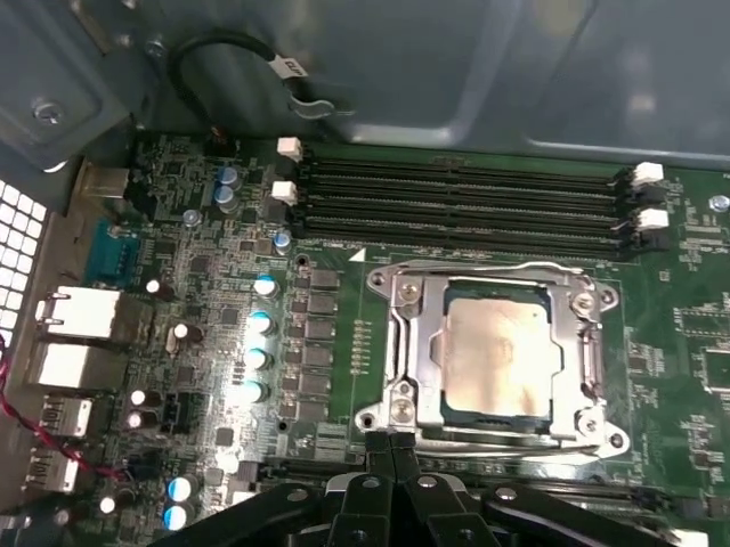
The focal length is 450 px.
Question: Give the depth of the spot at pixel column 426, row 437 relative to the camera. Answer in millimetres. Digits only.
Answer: 168

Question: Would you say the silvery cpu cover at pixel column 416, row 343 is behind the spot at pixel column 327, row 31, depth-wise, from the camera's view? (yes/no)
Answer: Yes

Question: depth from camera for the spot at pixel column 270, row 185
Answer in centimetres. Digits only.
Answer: 19.7

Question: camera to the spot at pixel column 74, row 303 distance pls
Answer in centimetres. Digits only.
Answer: 15.4

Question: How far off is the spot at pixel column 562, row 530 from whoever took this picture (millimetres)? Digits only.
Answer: 94

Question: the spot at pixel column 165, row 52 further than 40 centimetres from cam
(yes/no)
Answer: No

